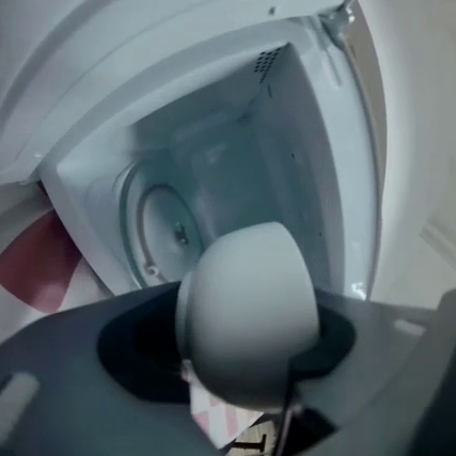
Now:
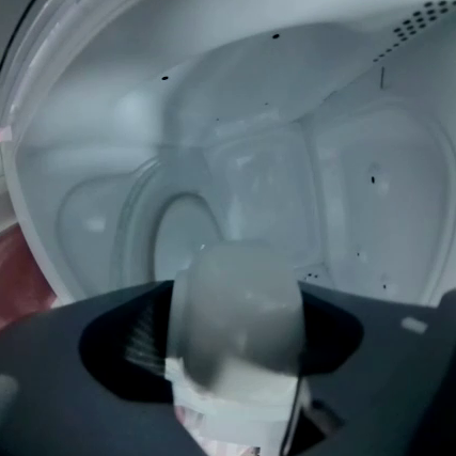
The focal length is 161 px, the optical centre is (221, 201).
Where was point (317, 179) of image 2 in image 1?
[264, 162]
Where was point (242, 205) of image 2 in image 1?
[208, 190]
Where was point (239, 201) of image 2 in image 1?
[205, 187]
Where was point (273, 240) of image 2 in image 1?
[238, 216]
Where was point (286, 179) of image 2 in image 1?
[240, 165]
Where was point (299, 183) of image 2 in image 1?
[251, 166]
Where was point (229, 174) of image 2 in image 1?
[193, 167]
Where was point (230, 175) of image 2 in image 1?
[194, 167]
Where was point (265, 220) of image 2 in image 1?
[228, 200]
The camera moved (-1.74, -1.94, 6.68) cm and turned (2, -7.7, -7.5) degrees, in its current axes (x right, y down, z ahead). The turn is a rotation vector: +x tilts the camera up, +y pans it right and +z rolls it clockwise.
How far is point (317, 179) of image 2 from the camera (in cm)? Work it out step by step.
Same point in image 1: (264, 162)
Lens distortion: too large to triangulate
Depth ≈ 24.2 cm
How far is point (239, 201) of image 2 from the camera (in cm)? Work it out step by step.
Same point in image 1: (205, 187)
Lens distortion: small
Without the rotation = (205, 187) rotated by (-2, 7.7, 7.5) degrees = (228, 192)
Parallax in x = 228 − 239 = -11 px
Pixels from centre = 228 − 221 = 7 px
Depth = (focal length × move right − pixels from centre × move ahead) ÷ parallax = (161 × (-1.74) − 7 × 6.68) ÷ (-11) = (-280.14 − 46.76) ÷ (-11) = -326.9 ÷ (-11) = 29.7 cm
